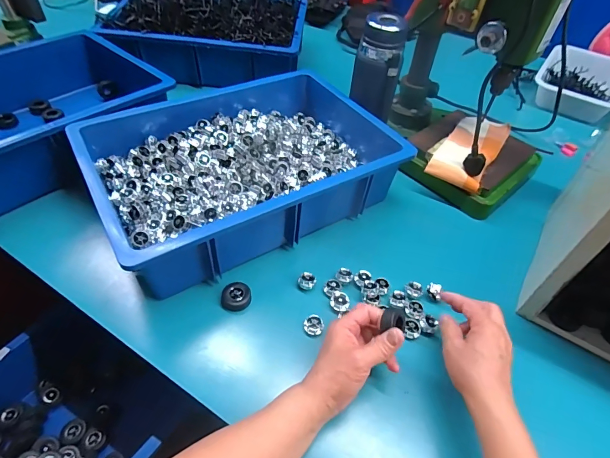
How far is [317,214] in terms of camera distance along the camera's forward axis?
53.4cm

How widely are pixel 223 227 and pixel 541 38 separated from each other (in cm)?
54.2

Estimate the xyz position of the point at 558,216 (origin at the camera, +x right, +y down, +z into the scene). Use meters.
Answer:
(0.451, -0.022, 0.647)

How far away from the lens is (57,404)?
2.033 ft

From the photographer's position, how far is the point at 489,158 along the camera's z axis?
0.659 m

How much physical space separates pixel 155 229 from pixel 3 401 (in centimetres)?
41.7

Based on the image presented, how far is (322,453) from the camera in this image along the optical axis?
1.211 ft

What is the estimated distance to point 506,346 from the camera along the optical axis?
381mm

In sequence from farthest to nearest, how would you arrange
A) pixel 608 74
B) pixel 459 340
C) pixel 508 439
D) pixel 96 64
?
pixel 608 74 > pixel 96 64 > pixel 459 340 > pixel 508 439

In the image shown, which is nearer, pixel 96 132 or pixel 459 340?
pixel 459 340

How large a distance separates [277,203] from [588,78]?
38.62 inches

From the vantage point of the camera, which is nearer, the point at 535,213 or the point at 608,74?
the point at 535,213

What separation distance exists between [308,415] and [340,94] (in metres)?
0.575

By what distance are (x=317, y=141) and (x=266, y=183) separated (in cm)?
15.3

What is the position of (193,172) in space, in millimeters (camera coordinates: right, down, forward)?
(-184, -93, 597)

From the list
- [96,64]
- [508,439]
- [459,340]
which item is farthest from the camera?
[96,64]

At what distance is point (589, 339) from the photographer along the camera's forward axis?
0.479 meters

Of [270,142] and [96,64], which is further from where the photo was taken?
[96,64]

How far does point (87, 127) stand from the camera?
0.558 m

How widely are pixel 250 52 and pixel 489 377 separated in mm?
773

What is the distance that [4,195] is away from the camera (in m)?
0.553

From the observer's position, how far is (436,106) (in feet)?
2.624

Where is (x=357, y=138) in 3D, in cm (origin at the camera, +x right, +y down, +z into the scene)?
(10.2, -17.7, 71.3)
